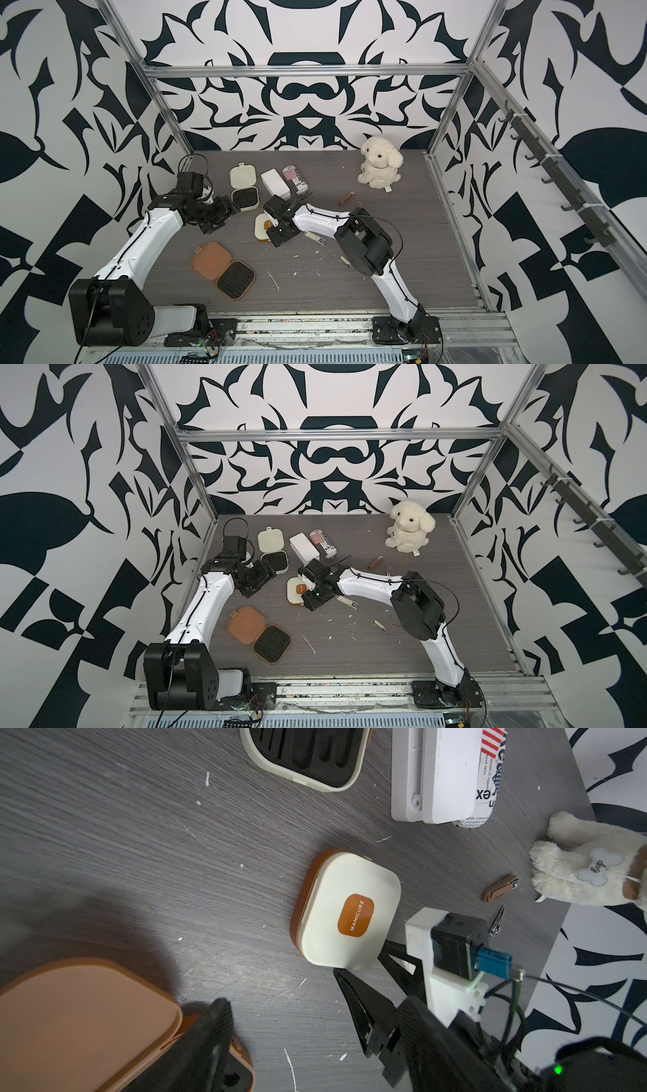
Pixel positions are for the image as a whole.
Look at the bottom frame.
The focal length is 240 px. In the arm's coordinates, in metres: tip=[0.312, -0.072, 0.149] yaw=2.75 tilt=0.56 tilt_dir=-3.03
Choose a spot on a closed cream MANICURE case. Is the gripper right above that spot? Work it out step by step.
Closed cream MANICURE case: at (348, 911)
Where the gripper would land: (236, 910)
Error right in the picture ~ 0.097 m
Error up in the picture ~ -0.009 m
Picture right, in the arm's axes = (cos(yaw), sin(yaw)) = (cos(2.75), sin(2.75)) = (-0.924, 0.382)
Picture up, in the arm's axes = (-sin(yaw), cos(yaw)) = (-0.382, -0.924)
Move = error right * picture right + error up * picture up = 0.097 * (-0.924, 0.382) + (-0.009) * (-0.382, -0.924) = (-0.086, 0.045) m
Goal = tip + move = (0.312, -0.072) + (-0.086, 0.045) = (0.226, -0.027) m
Distance to move = sqrt((-0.086)**2 + 0.045**2) = 0.097 m
Lined up (within 0.02 m)? 0.097 >= 0.02, so no
